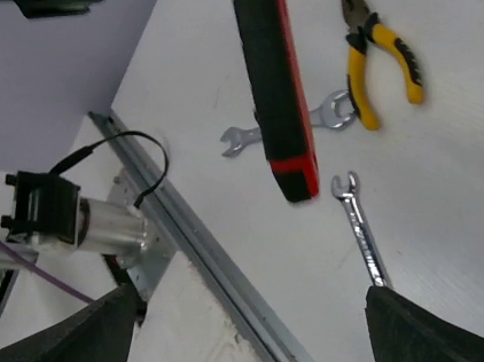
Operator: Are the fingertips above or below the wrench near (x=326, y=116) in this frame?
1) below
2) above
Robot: 1
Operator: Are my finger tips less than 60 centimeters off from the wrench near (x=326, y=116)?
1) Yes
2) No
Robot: 1
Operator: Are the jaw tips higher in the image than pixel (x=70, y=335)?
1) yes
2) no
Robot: 1
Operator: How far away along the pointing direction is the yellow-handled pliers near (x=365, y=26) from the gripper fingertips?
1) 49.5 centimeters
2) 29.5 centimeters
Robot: 2
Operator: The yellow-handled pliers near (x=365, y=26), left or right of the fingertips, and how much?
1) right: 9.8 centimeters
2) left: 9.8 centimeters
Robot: 1
